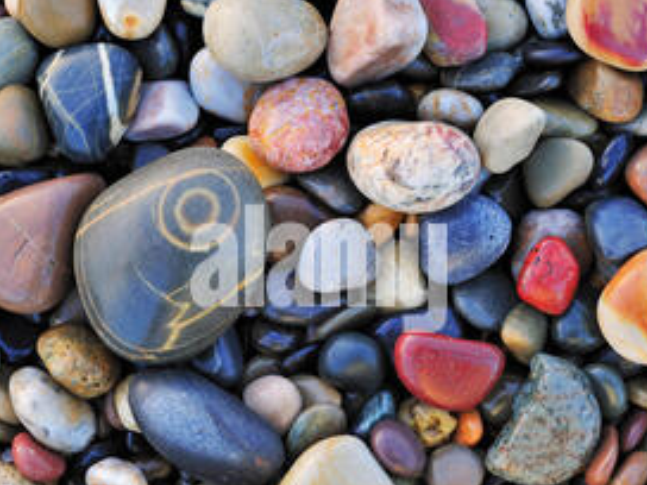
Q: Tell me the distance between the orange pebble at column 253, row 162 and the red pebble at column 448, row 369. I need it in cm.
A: approximately 9.4 cm
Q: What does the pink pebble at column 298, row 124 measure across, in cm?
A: approximately 3.2 cm
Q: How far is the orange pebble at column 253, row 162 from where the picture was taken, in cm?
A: approximately 47.4 cm
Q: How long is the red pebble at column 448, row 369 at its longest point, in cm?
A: approximately 3.4 cm
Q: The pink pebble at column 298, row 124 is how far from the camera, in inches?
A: approximately 18.2 in
